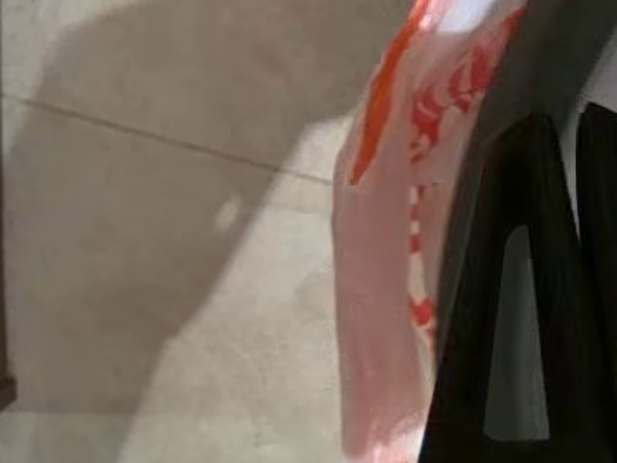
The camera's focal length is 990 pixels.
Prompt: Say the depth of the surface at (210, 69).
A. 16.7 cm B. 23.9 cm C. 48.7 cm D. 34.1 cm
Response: C.

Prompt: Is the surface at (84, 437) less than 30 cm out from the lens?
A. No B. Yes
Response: A.

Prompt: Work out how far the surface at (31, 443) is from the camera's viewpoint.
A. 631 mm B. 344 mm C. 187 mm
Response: A.

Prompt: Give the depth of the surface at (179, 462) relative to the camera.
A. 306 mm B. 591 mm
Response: B.

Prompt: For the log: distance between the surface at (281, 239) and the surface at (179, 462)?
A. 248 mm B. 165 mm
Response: B.

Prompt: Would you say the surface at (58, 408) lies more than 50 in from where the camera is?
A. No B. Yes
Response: A.

